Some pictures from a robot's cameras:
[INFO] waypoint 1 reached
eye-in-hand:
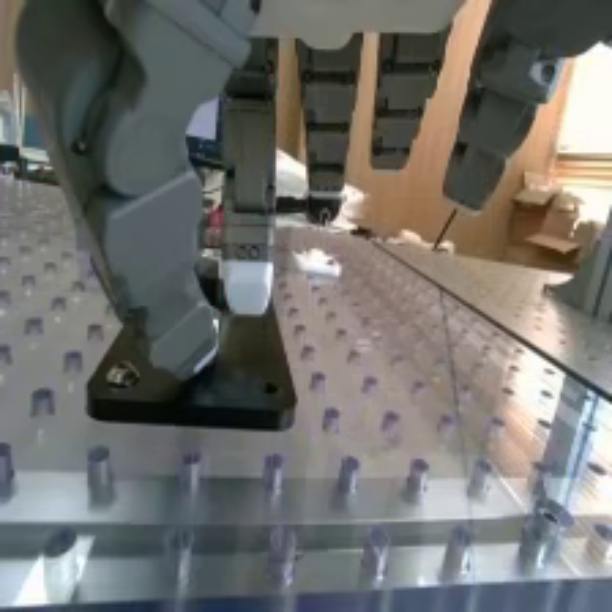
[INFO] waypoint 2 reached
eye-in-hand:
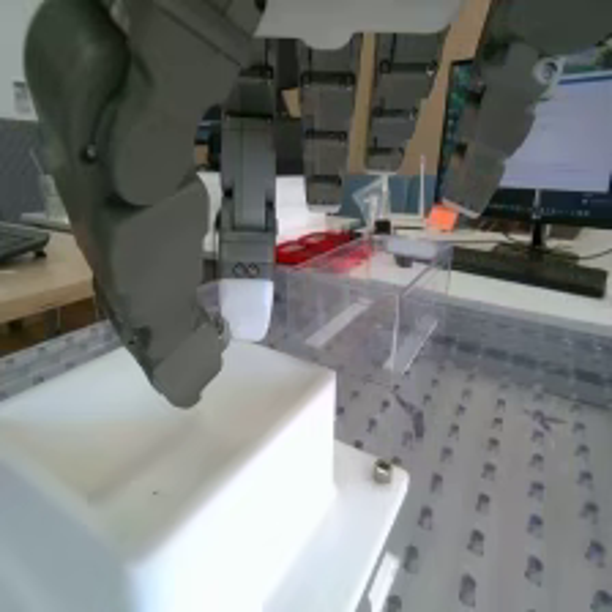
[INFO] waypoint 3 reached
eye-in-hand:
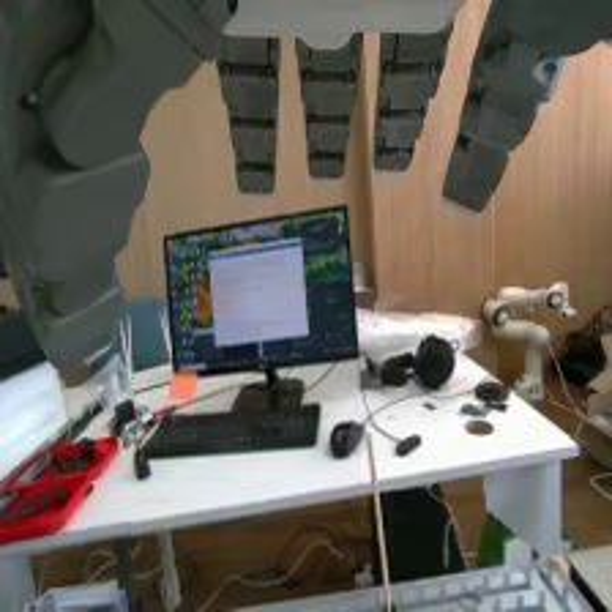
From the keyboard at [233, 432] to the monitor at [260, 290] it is 312 mm.
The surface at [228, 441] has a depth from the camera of 910 mm.
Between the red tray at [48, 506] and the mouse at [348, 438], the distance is 636 mm.
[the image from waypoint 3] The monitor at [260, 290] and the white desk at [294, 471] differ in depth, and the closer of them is the white desk.
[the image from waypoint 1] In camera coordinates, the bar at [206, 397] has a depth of 125 mm.
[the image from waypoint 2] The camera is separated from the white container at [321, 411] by 169 mm.
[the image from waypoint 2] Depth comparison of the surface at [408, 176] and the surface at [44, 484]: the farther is the surface at [408, 176].
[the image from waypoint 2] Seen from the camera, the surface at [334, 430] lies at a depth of 251 mm.
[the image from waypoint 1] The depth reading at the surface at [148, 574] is 80 mm.
